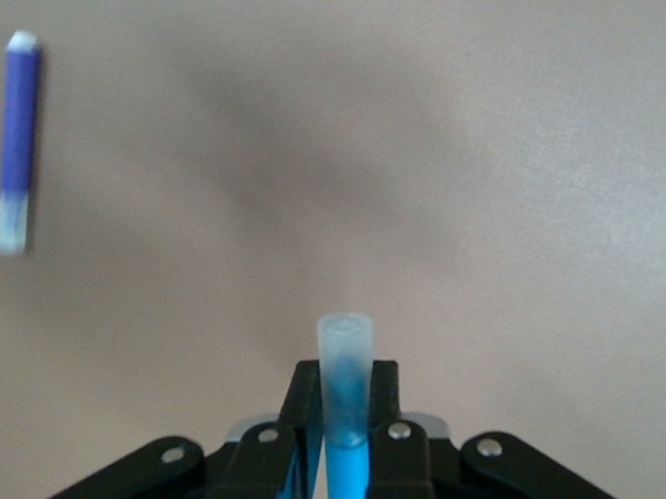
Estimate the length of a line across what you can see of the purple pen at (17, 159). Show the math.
True span: about 14.2 cm
Endpoints: (13, 255), (24, 30)
Span in the image = sqrt((24 - 13)^2 + (255 - 30)^2) = 225 px
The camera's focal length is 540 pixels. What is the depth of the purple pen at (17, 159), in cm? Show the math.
Depth = focal length * true span / span in the image = 540 * 14.2 / 225 = 34.1 cm
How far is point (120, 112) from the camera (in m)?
0.319
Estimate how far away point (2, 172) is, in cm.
32.5
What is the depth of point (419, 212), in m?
0.306
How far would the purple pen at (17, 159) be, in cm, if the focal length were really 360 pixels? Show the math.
Depth = focal length * true span / span in the image = 360 * 14.2 / 225 = 22.7 cm
